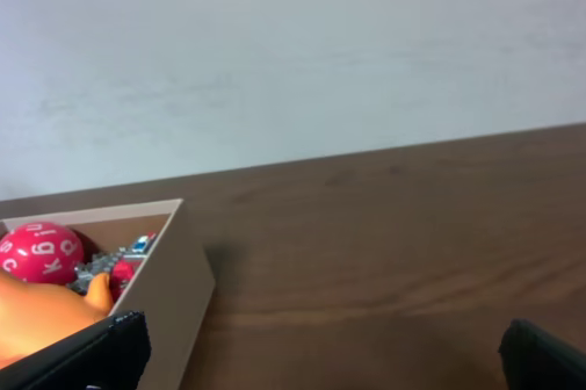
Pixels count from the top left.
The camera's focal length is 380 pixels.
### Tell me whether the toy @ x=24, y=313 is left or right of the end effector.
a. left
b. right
a.

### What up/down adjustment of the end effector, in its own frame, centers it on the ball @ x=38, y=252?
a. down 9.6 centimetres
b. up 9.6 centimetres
a.

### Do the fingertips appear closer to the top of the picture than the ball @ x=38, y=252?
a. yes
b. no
b.

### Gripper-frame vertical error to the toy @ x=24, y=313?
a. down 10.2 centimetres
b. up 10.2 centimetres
a.

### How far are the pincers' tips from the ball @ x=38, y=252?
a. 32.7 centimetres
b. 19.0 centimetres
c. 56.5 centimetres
a.

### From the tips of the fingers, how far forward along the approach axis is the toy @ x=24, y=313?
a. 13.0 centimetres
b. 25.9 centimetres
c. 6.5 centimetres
a.

